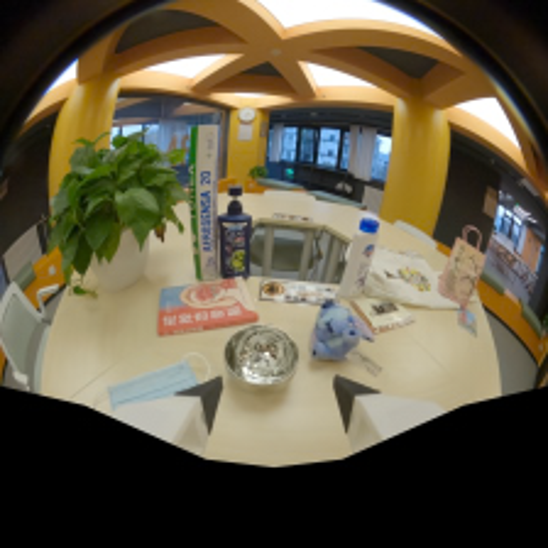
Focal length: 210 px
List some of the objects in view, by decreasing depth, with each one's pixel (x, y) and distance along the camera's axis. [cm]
potted green plant: [258, 172], 444.4 cm
white wall clock: [248, 113], 369.7 cm
white chair: [280, 245], 132.5 cm
white chair: [404, 226], 124.3 cm
white tote bag: [397, 277], 64.1 cm
dark blue pump bottle: [233, 226], 47.4 cm
white bottle: [363, 245], 45.8 cm
red book: [194, 307], 44.1 cm
green and white box: [204, 138], 36.4 cm
blue plush toy: [336, 331], 33.6 cm
silver metal bowl: [260, 355], 33.3 cm
blue face mask: [167, 380], 29.2 cm

